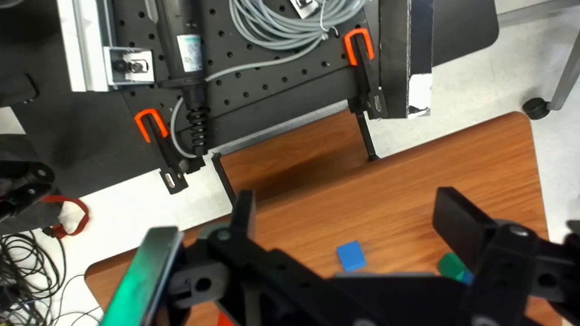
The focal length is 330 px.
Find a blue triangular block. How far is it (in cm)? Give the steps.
Location: (351, 256)
Opposite edges: (339, 261), (363, 252)
Span in pixels = sqrt((363 - 339)^2 + (261 - 252)^2) = 26 px
Actual span ≈ 3.3 cm
Depth = focal length * actual span / span in pixels = 330 * 3.3 / 26 = 41.9 cm
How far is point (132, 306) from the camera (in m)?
0.082
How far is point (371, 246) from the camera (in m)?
0.446
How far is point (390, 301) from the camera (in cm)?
8.6
